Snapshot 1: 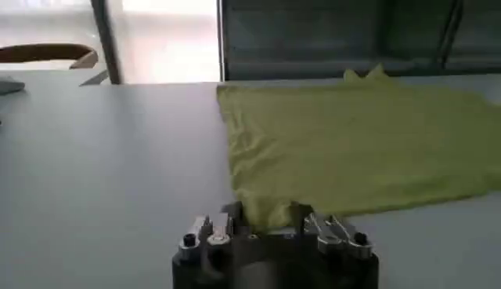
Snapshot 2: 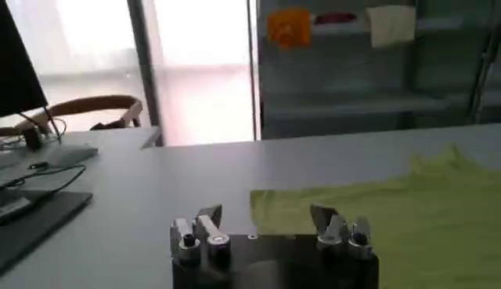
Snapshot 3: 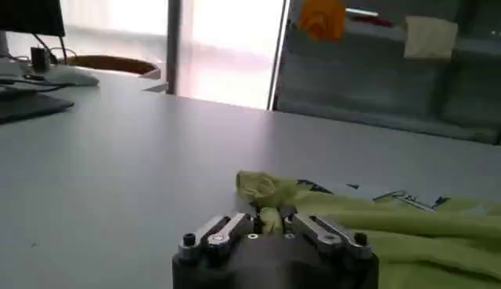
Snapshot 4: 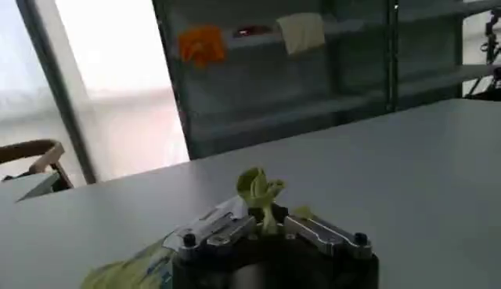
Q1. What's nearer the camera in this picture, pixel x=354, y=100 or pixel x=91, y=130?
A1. Pixel x=354, y=100 is closer.

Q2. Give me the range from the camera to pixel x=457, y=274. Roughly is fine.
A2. Pixel x=457, y=274 sits about 0.22 m away.

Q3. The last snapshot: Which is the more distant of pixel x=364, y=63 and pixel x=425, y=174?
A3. Pixel x=364, y=63, by depth.

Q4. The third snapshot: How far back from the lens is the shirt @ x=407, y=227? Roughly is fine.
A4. About 0.22 m from the camera.

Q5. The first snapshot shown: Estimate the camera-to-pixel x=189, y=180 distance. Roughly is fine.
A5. That's 0.27 m.

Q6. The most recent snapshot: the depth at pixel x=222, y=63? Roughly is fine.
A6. Roughly 1.44 m.

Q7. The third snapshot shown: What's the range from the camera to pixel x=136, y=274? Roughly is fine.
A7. 0.15 m, roughly.

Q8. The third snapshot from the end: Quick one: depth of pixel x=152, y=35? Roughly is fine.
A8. Looks like 1.63 m.

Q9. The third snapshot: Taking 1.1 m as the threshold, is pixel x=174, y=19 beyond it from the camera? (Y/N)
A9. Y

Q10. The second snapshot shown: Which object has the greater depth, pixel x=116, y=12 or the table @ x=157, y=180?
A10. Pixel x=116, y=12 lies farther out.

